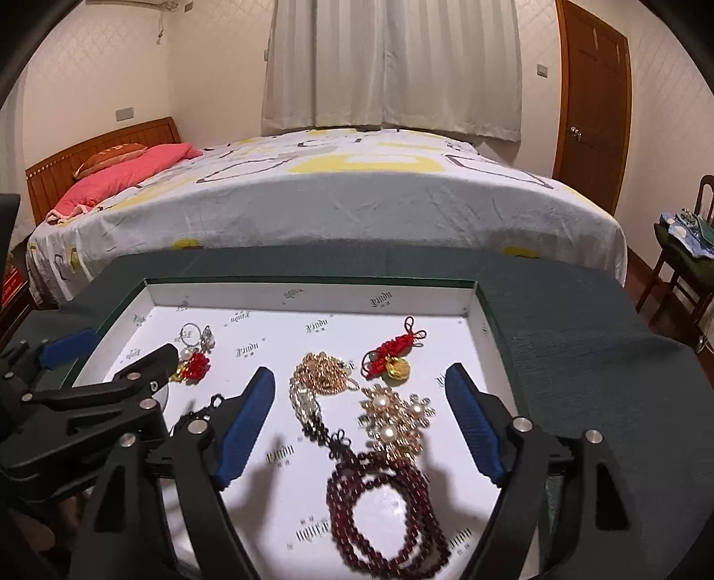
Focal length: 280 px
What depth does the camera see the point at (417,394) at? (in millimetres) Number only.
165
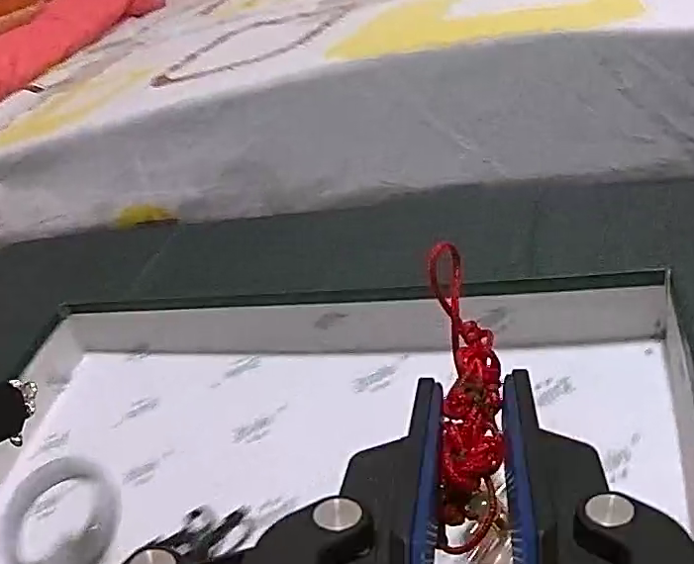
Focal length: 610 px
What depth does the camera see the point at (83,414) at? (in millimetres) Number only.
306
